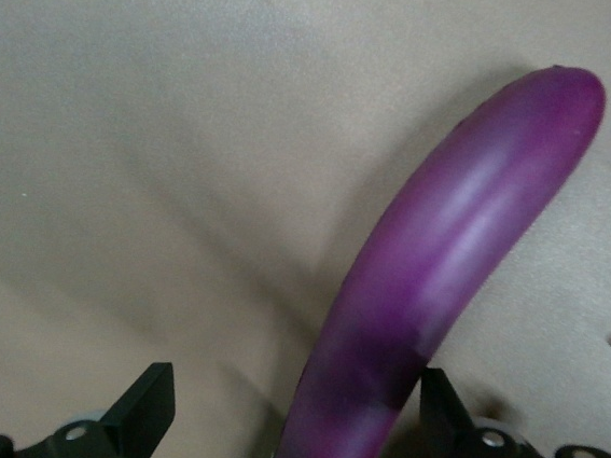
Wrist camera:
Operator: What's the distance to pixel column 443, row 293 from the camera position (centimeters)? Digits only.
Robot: 12.0
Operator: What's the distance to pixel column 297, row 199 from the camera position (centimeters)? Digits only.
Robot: 16.1
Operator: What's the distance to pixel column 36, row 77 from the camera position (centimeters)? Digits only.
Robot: 16.6
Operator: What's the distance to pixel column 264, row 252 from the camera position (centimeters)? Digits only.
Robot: 16.6
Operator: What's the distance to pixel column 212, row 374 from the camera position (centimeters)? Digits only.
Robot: 17.9
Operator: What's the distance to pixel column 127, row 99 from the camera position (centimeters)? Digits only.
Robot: 16.3
